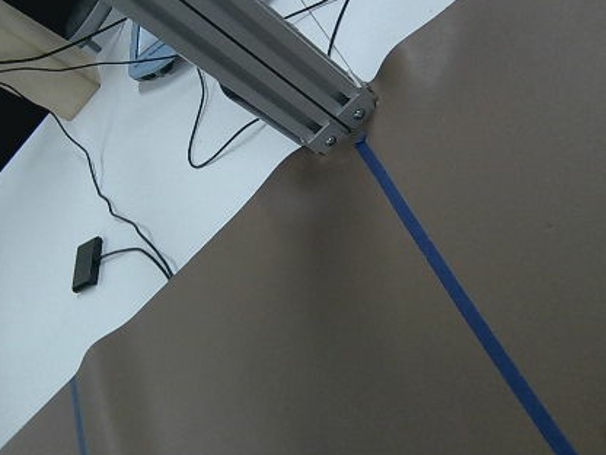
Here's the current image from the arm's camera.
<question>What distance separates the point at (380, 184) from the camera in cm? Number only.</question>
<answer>52.7</answer>
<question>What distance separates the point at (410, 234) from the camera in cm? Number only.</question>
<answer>49.3</answer>
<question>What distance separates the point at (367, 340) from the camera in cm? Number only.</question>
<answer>48.5</answer>
